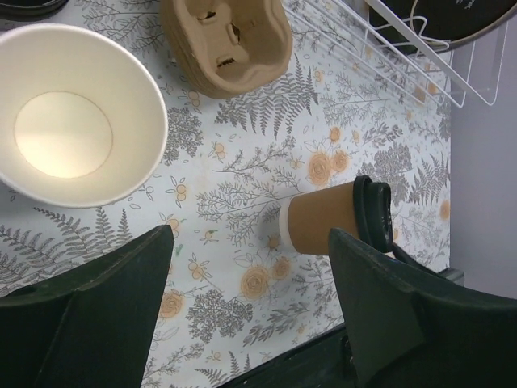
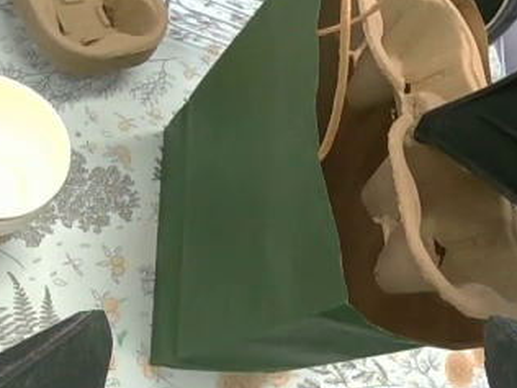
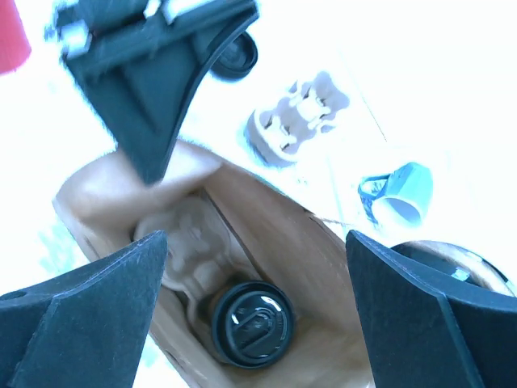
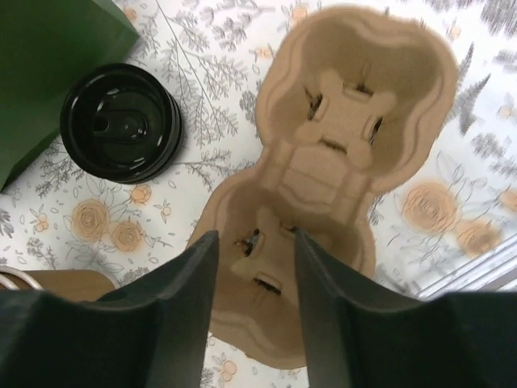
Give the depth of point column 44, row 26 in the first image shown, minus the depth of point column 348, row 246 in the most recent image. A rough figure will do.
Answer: -4 centimetres
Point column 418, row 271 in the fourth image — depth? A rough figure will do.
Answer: 24 centimetres
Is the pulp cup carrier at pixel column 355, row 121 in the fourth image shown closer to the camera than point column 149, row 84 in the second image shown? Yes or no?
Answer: yes
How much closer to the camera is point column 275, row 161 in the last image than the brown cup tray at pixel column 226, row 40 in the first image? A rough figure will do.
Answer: 11 centimetres
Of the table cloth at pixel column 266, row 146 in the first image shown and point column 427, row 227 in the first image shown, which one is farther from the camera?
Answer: point column 427, row 227 in the first image shown
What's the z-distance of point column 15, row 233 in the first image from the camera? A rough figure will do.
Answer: 25 centimetres
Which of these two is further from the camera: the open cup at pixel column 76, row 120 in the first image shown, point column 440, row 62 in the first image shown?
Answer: point column 440, row 62 in the first image shown
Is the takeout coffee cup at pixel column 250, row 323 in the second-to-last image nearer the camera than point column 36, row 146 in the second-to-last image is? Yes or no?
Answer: yes
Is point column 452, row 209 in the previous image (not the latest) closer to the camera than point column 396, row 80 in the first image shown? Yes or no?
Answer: no
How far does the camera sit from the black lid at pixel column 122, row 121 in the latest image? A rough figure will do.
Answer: 26 centimetres
